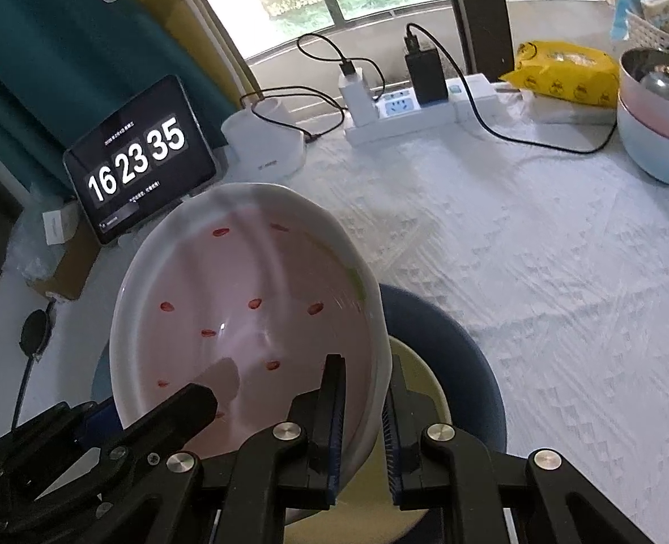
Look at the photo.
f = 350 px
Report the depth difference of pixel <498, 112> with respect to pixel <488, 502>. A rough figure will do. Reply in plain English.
29 centimeters, approximately.
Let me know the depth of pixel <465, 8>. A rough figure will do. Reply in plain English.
36 centimeters.
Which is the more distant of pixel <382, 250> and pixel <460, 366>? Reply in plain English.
pixel <382, 250>
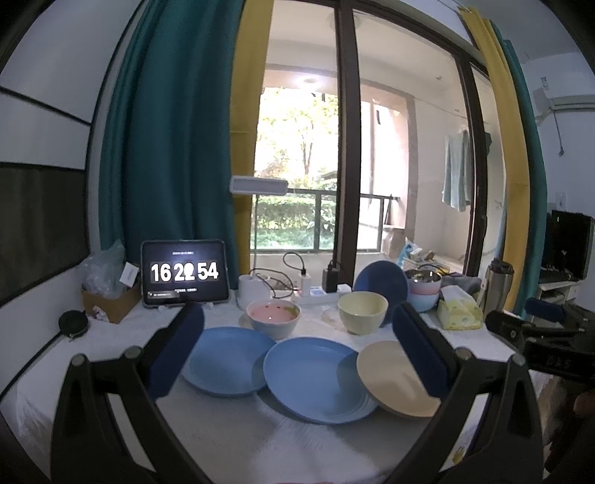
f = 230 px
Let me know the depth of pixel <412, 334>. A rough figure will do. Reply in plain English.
9 centimeters.
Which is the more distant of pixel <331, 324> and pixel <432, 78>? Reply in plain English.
pixel <432, 78>
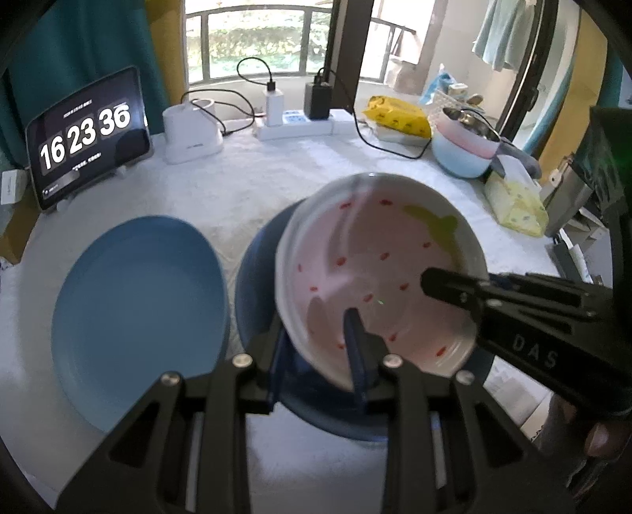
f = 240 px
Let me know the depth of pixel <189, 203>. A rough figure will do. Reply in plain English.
27 centimeters.
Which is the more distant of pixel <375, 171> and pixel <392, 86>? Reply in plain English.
pixel <392, 86>
